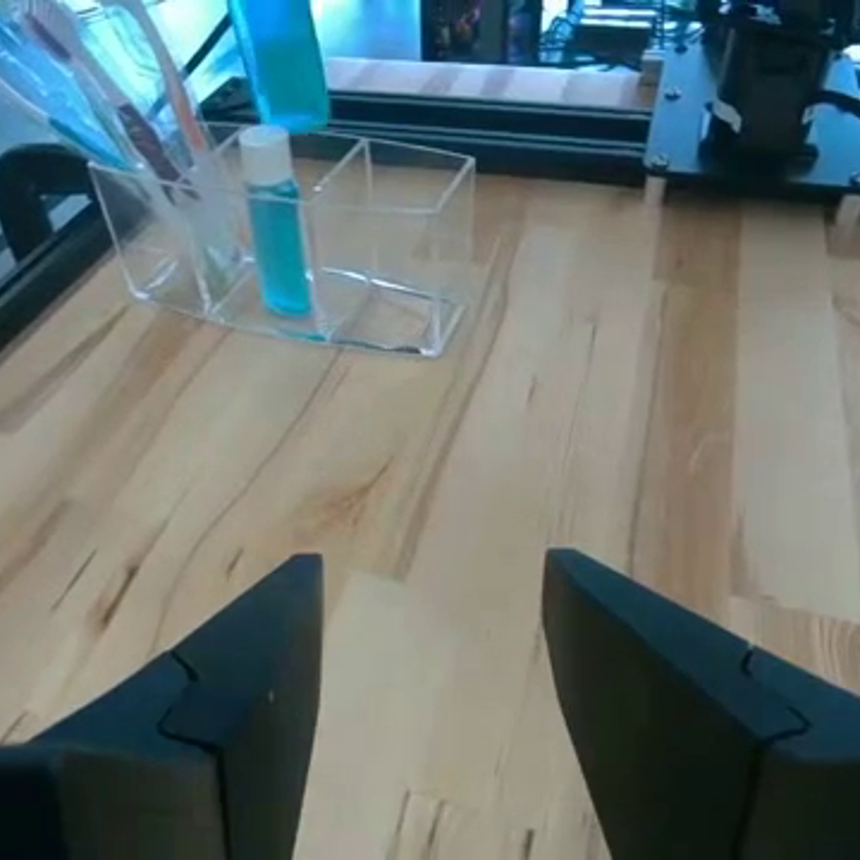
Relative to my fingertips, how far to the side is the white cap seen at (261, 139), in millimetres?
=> Left by 60 millimetres.
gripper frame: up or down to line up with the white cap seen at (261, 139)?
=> Up.
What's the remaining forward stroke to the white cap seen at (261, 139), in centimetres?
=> About 27.7 centimetres.
